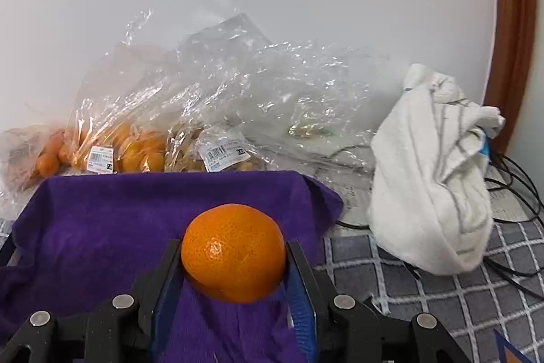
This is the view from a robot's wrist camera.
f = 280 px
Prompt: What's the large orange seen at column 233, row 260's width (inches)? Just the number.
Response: 1.6

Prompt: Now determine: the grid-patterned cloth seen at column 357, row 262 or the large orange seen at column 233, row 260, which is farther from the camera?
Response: grid-patterned cloth

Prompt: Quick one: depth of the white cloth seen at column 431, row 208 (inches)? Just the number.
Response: 7.1

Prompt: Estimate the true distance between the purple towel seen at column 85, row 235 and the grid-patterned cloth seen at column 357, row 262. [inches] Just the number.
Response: 11.2

